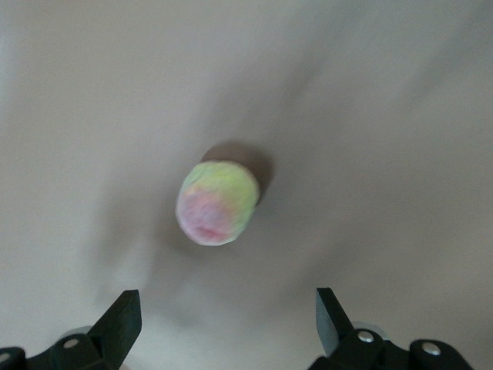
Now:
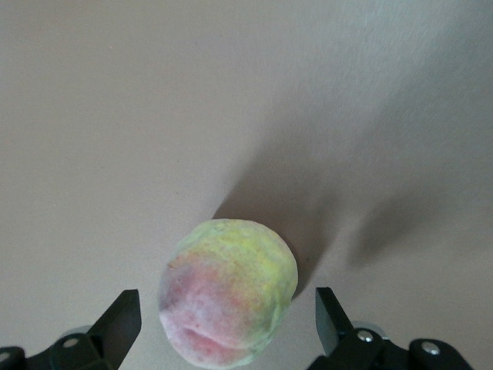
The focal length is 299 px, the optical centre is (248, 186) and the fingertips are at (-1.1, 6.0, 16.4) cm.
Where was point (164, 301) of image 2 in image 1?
[183, 213]
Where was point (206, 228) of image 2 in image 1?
[203, 169]
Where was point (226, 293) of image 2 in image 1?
[219, 206]
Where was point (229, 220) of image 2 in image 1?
[215, 162]
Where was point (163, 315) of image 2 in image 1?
[183, 220]
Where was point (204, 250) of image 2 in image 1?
[204, 183]
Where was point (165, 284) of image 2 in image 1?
[183, 204]
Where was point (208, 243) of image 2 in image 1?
[205, 179]
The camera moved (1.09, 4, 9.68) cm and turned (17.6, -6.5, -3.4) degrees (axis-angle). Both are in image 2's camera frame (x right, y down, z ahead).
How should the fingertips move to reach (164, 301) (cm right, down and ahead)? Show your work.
Same point in image 1: (183, 213)
Lens distortion: small
Corrected for the turn = (183, 213) rotated by (-17.6, 6.5, 3.4) degrees = (210, 307)
Disparity in x = 210 - 164 = 46 px
Pixels from centre = 210 - 248 = -38 px
Depth = (focal length * move right - pixels from centre * move ahead) / disparity = (299 * 1.09 - (-38) * 9.68) / 46 = (325.91 - (-367.84)) / 46 = 693.75 / 46 = 15.1 cm
Right of the camera = (x - centre x) * depth / focal length = (164 - 248) * 15.1 / 299 = -4.2 cm
Down from the camera = (y - centre y) * depth / focal length = (301 - 186) * 15.1 / 299 = 5.8 cm
From the fingertips = (right, down, depth) - fingertips = (-4.2, 5.8, 15.1) - (-1.1, 6.0, 16.4) = (-3.1, -0.2, -1.3) cm
Would the fingertips close on that exact spot? maybe
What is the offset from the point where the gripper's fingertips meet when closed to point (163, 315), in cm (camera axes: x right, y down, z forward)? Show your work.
Same point in image 1: (183, 220)
Lens distortion: small
Corrected for the turn = (183, 220) rotated by (-17.6, 6.5, 3.4) degrees = (209, 315)
Disparity in x = 209 - 163 = 46 px
Pixels from centre = 209 - 248 = -39 px
Depth = (focal length * move right - pixels from centre * move ahead) / disparity = (299 * 1.09 - (-39) * 9.68) / 46 = (325.91 - (-377.52)) / 46 = 703.43 / 46 = 15.3 cm
Right of the camera = (x - centre x) * depth / focal length = (163 - 248) * 15.3 / 299 = -4.3 cm
Down from the camera = (y - centre y) * depth / focal length = (315 - 186) * 15.3 / 299 = 6.6 cm
From the fingertips = (right, down, depth) - fingertips = (-4.3, 6.6, 15.3) - (-1.1, 6.0, 16.4) = (-3.2, 0.6, -1.1) cm
Would the fingertips close on that exact spot? maybe
